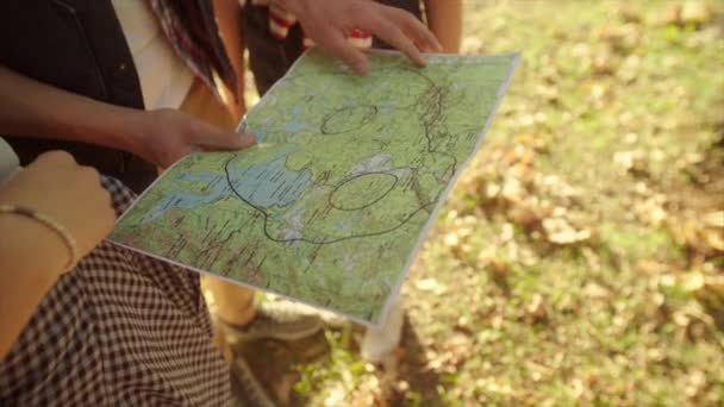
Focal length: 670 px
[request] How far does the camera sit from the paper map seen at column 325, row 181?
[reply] Around 74.2 centimetres
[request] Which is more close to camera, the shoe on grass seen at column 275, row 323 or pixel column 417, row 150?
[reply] Pixel column 417, row 150
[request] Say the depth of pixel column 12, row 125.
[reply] Around 76.9 centimetres
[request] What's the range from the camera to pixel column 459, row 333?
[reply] Around 139.6 centimetres
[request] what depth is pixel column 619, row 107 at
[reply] Around 176.7 centimetres
